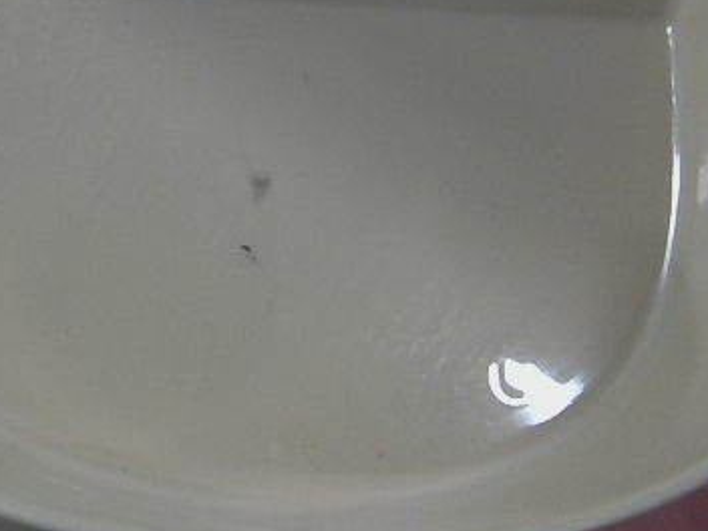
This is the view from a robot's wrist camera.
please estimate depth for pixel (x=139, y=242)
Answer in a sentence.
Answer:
From the lens, pixel (x=139, y=242) is about 0.215 m away.
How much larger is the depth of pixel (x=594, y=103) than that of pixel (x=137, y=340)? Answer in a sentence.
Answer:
Subtracting the depth of pixel (x=137, y=340) from that of pixel (x=594, y=103) gives 0.034 m.
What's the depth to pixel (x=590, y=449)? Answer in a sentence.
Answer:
The distance between the lens and pixel (x=590, y=449) is 0.203 m.
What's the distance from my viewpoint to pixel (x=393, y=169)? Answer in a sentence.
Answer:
Pixel (x=393, y=169) appears at a camera distance of 0.228 m.
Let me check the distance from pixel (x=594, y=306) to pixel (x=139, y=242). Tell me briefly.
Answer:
Straight-line distance, pixel (x=594, y=306) to pixel (x=139, y=242): 0.107 m.
